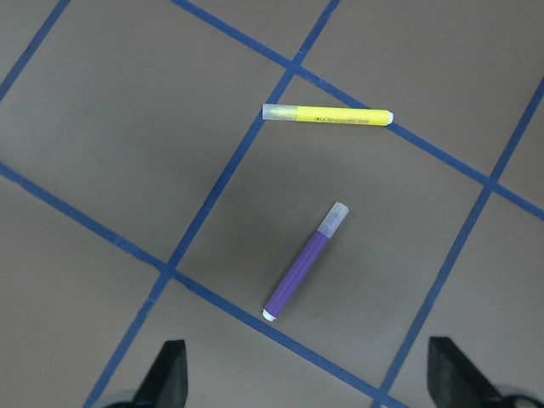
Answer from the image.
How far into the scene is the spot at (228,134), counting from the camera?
405 millimeters
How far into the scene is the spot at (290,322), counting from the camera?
390 millimeters
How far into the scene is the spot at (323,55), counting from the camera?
416 millimeters
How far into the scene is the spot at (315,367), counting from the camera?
387 millimeters
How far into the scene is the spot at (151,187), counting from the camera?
398 millimeters
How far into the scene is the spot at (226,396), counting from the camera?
381 millimeters
